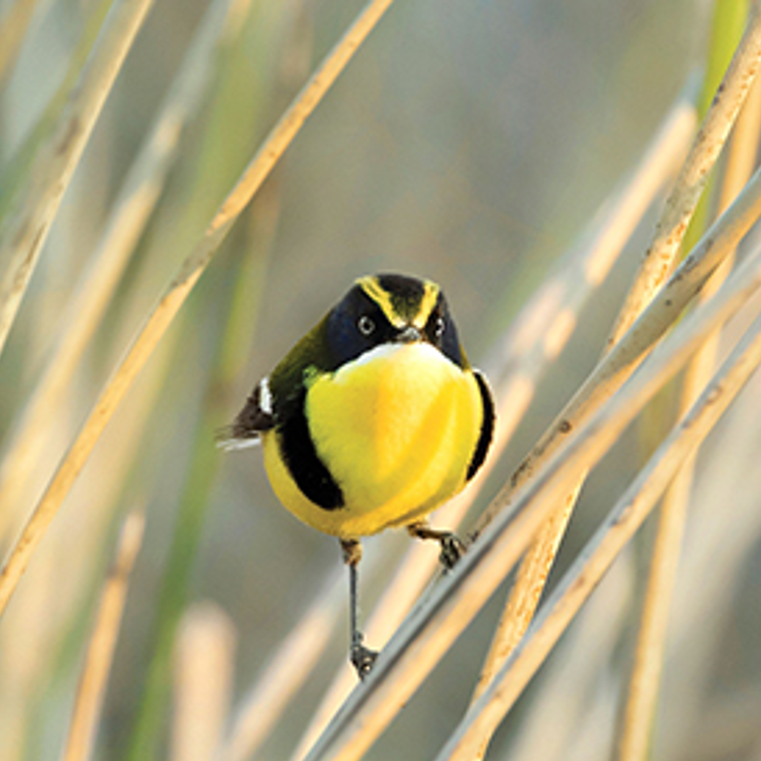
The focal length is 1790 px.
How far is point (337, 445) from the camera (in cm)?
32.4
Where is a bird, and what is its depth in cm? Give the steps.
Location: (373, 423)
Edges: (359, 676), (398, 276)
Size in pixels = sqrt((398 - 359)^2 + (676 - 276)^2) = 402 px
Actual size ≈ 7.3 cm
Depth = focal length * actual size / size in pixels = 1790 * 7.3 / 402 = 32.5 cm
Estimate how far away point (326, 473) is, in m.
0.323
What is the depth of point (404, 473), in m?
0.318
